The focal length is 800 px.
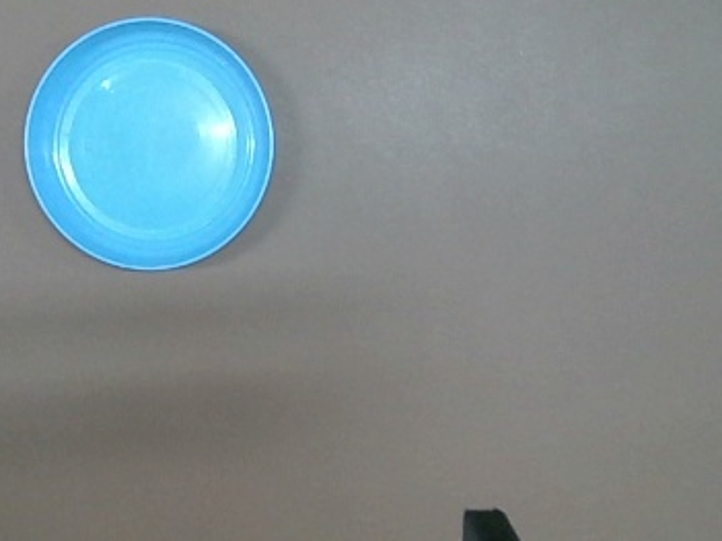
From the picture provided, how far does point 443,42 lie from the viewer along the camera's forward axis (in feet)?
2.085

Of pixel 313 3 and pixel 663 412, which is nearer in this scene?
pixel 313 3

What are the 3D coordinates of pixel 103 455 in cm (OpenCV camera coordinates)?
(-21.4, 15.4, 65.2)

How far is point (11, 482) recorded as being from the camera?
650mm

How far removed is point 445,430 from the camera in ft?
2.194

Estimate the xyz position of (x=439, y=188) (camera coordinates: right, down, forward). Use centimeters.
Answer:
(6.2, -6.7, 64.8)

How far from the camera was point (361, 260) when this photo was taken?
649 mm

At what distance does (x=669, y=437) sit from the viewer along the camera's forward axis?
0.681 meters

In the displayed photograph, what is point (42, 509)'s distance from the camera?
0.654 metres

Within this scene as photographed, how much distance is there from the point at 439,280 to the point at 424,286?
0.50 inches

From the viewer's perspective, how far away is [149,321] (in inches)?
25.33

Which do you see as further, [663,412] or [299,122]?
[663,412]

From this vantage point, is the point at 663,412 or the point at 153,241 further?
the point at 663,412

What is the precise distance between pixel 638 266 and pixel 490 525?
1.838 feet

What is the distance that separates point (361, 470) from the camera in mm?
668

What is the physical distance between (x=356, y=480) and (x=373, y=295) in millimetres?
155

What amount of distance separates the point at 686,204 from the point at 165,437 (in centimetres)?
46.3

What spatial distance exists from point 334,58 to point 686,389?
392mm

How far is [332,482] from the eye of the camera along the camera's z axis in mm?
667

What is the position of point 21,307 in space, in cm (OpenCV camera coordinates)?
(-28.0, 3.1, 63.5)

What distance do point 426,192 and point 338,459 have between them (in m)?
0.231
